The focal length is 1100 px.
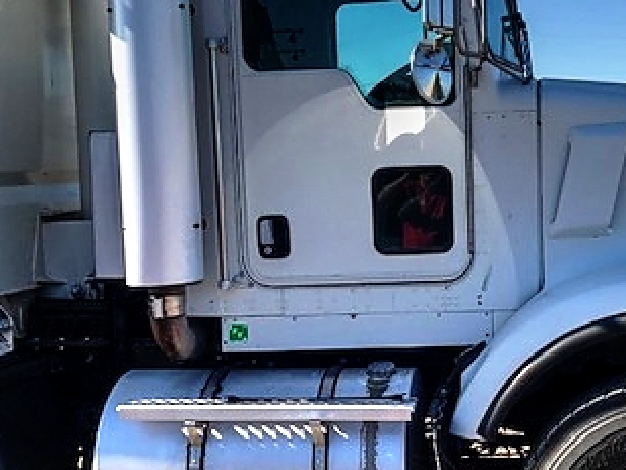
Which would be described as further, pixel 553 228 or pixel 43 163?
pixel 43 163

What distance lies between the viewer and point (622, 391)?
3709mm

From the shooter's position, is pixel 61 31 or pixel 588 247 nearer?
pixel 588 247

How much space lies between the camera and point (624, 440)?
11.9 ft

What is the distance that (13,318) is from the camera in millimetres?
4779

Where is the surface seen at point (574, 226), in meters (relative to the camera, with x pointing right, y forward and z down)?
(0.98, 4.06, -0.03)

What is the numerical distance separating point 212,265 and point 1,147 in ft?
3.76

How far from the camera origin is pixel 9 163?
482cm

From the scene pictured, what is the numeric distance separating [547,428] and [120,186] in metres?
1.84

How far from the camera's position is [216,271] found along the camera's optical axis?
432 cm

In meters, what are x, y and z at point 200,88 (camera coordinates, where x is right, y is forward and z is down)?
(-0.43, 4.26, -0.56)

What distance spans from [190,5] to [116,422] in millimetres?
1594

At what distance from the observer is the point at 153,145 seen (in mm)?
4070

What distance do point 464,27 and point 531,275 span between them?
0.96 m

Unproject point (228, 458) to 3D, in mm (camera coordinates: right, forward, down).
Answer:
(-309, 4050, 823)

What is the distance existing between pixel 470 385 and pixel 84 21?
2.45 metres

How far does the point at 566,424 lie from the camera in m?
3.74

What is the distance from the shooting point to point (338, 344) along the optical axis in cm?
429

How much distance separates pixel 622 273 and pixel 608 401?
51cm

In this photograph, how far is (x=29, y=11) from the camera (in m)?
5.02

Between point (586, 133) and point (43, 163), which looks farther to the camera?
point (43, 163)
